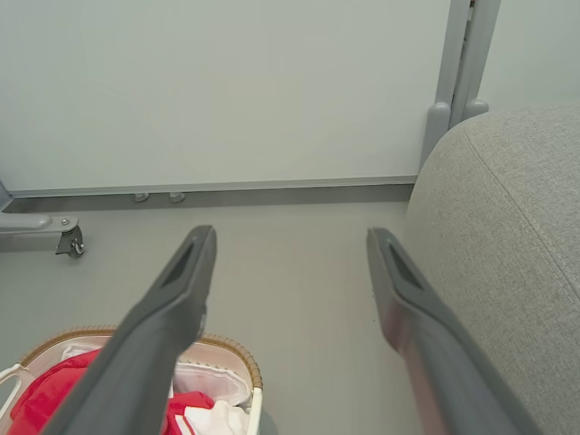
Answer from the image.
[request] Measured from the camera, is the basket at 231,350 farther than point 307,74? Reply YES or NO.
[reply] NO
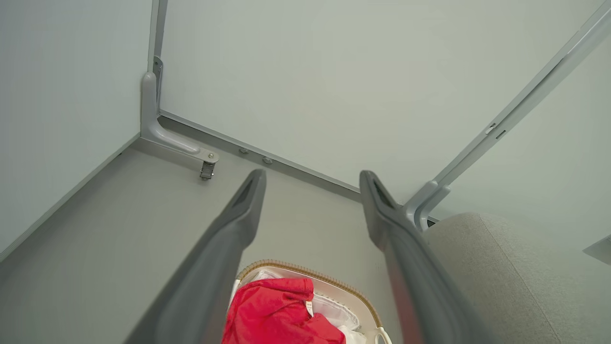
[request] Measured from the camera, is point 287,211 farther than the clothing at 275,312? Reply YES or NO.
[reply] YES
